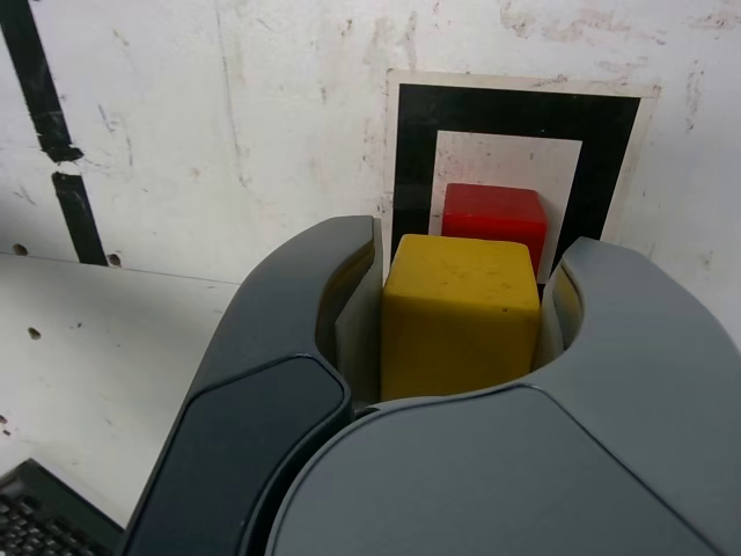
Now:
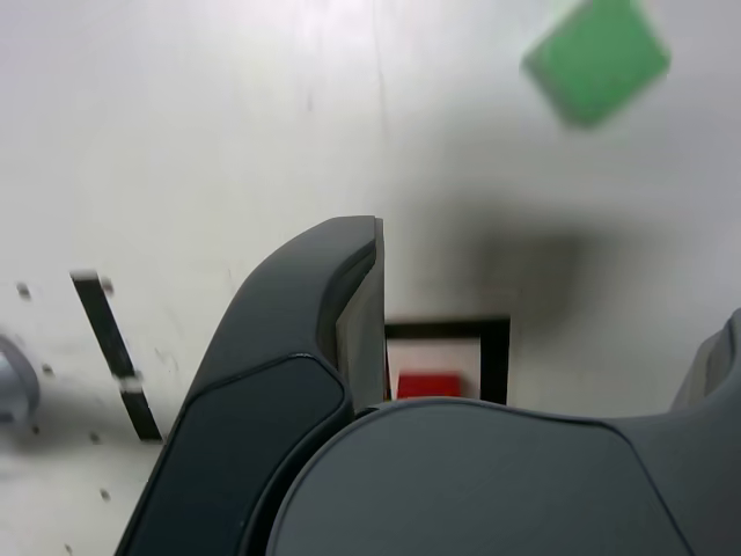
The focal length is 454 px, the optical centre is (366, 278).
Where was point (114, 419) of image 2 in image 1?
[44, 221]
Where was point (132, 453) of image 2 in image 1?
[67, 275]
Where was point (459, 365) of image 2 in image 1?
[539, 184]
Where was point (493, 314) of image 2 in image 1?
[616, 91]
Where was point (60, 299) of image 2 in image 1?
out of view
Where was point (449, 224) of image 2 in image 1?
out of view
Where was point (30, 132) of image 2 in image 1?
out of view
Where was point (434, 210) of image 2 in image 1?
out of view
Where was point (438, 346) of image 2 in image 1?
[514, 145]
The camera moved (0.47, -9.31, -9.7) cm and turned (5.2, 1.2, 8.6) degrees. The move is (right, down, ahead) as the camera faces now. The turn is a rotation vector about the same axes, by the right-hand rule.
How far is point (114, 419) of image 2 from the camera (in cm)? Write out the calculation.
In image 1: (44, 221)
Lens distortion: small
With the camera's turn undone = (44, 221) rotated by (-5.2, -1.2, -8.6) degrees = (28, 312)
Disparity in y = 312 − 419 = -107 px
Pixels from centre = 312 − 278 = 34 px
Depth = (focal length × move down − pixels from centre × move ahead) / disparity = (454 × (-9.31) − 34 × (-9.7)) / (-107) = (-4226.74 − (-329.8)) / (-107) = -3896.94 / (-107) = 36.4 cm
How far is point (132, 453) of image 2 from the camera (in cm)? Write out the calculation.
In image 1: (67, 275)
Lens distortion: small
With the camera's turn undone = (67, 275) rotated by (-5.2, -1.2, -8.6) degrees = (57, 363)
Disparity in y = 363 − 453 = -90 px
Pixels from centre = 363 − 278 = 85 px
Depth = (focal length × move down − pixels from centre × move ahead) / disparity = (454 × (-9.31) − 85 × (-9.7)) / (-90) = (-4226.74 − (-824.5)) / (-90) = -3402.24 / (-90) = 37.8 cm
